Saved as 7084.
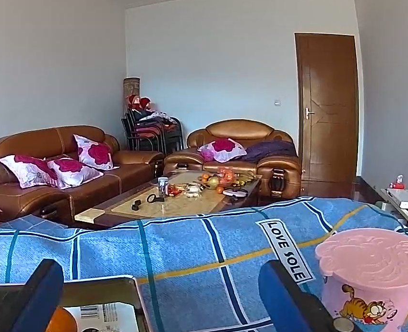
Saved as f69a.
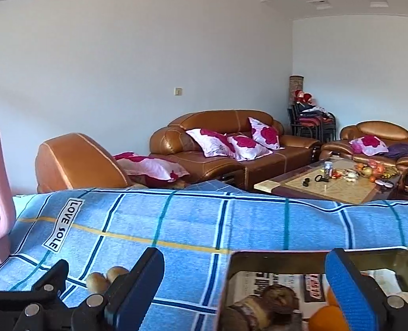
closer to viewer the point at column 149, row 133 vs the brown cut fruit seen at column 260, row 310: the brown cut fruit seen at column 260, row 310
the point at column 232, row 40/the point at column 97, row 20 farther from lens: the point at column 232, row 40
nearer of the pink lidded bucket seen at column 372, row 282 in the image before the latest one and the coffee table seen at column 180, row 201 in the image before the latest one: the pink lidded bucket
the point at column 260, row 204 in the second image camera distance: 1.0 feet
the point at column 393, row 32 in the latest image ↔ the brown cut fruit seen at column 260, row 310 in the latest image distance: 15.2 feet
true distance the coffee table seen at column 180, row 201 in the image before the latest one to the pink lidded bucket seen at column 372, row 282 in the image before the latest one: 5.1 feet
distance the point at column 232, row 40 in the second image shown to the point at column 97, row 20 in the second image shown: 6.3 feet
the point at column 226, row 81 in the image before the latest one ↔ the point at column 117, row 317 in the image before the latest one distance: 13.8 feet
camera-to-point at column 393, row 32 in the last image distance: 8.9 feet
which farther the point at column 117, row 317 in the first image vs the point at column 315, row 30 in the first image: the point at column 315, row 30 in the first image
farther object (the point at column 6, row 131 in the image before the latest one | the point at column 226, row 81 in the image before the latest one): the point at column 226, row 81 in the image before the latest one
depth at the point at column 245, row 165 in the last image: 7.3 feet
